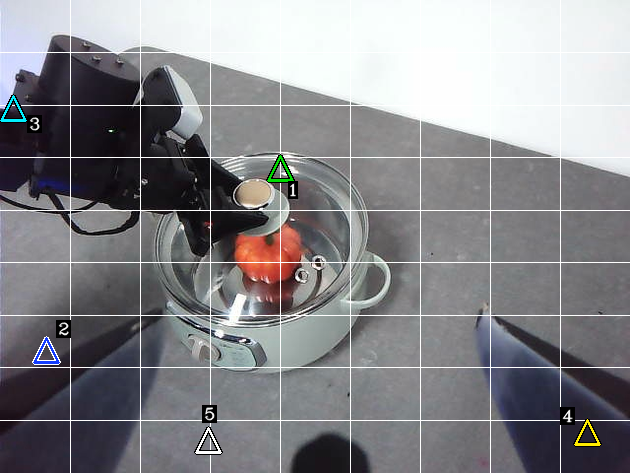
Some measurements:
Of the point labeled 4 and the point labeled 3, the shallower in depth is the point labeled 4.
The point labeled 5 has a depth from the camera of 0.489 meters.
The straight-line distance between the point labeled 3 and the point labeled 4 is 0.380 meters.
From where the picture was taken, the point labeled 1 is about 0.551 meters away.
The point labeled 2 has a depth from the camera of 0.555 meters.
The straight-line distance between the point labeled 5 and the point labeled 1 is 0.324 meters.
